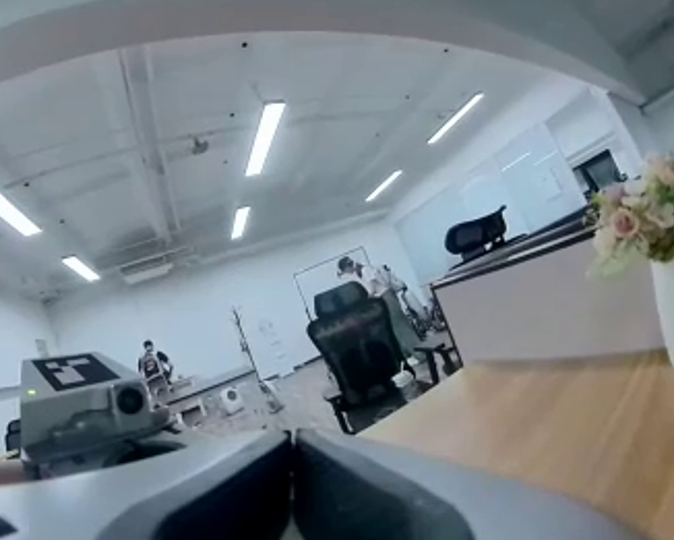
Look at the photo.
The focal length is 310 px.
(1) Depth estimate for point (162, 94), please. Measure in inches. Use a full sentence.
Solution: Measured from the camera, point (162, 94) is 95.1in away.
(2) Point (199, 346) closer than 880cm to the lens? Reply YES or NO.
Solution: YES
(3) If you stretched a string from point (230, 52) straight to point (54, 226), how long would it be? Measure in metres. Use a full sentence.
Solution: Point (230, 52) and point (54, 226) are 3.261m apart.
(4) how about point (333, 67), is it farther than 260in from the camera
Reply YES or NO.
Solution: NO
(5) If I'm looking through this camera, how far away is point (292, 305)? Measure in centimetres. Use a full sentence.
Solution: Looking through the camera, point (292, 305) is about 529.8cm away.
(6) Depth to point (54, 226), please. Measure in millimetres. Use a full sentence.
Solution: Point (54, 226) lies at roughly 3159mm from the camera.
